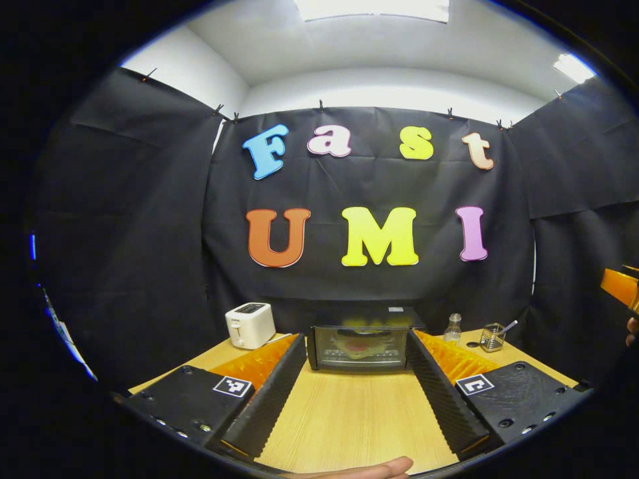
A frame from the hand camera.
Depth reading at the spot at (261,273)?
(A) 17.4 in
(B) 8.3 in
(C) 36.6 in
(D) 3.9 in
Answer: (C) 36.6 in
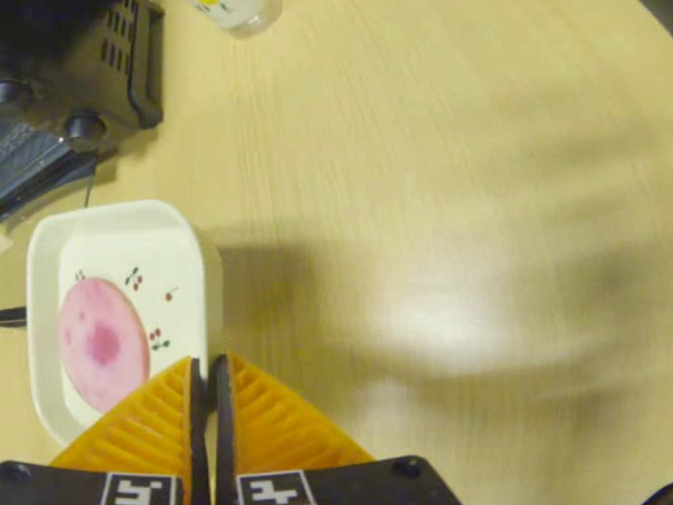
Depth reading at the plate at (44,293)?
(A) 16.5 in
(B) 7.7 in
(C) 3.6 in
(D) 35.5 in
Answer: (B) 7.7 in
